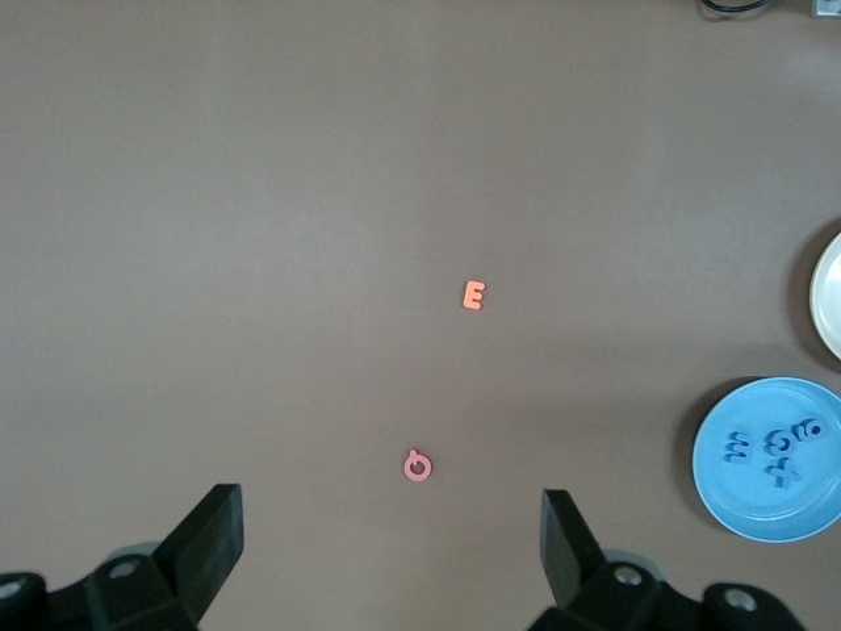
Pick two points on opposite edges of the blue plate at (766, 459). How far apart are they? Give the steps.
Real size ≈ 19.2 cm
Edge pixels: (766, 379), (766, 540)
Size in pixels = 540 - 379 = 161 px
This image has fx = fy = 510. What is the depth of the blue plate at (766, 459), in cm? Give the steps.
Depth = focal length * real size / size in pixels = 510 * 19.2 / 161 = 60.8 cm
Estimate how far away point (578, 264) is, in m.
0.61
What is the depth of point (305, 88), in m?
0.60
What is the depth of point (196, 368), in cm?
62.9
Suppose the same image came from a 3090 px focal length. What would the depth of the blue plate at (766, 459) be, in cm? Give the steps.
Depth = focal length * real size / size in pixels = 3090 * 19.2 / 161 = 368.5 cm
